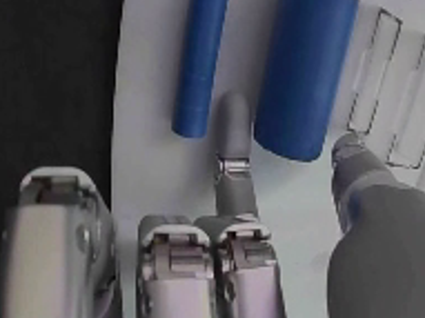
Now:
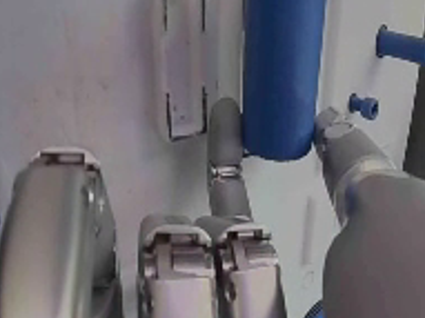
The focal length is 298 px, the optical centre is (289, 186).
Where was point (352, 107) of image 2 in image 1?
out of view
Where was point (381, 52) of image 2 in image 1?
out of view
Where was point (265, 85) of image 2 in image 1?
moved
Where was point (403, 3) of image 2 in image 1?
out of view
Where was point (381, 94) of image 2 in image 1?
out of view
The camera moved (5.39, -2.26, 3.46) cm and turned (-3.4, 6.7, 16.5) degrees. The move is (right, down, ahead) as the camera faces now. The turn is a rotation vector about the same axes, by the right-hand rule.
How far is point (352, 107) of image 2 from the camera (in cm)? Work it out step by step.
In image 1: out of view, so can't triangulate
Depth ≈ 21.2 cm
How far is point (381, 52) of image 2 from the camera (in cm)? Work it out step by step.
In image 1: out of view, so can't triangulate
Depth ≈ 21.8 cm
